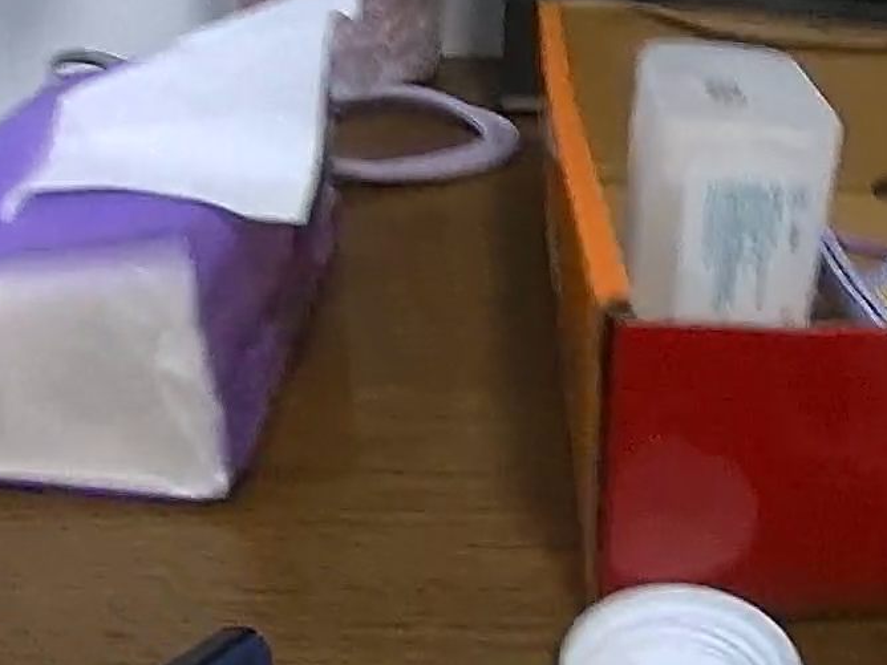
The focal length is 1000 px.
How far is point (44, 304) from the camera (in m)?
0.180
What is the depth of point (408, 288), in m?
0.299
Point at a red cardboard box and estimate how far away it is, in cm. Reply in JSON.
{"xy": [811, 466], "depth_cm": 16.5}
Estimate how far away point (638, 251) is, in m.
0.214
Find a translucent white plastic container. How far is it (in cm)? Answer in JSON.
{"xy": [738, 137], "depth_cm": 19.8}
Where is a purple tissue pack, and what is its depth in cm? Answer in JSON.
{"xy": [104, 341], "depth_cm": 18.6}
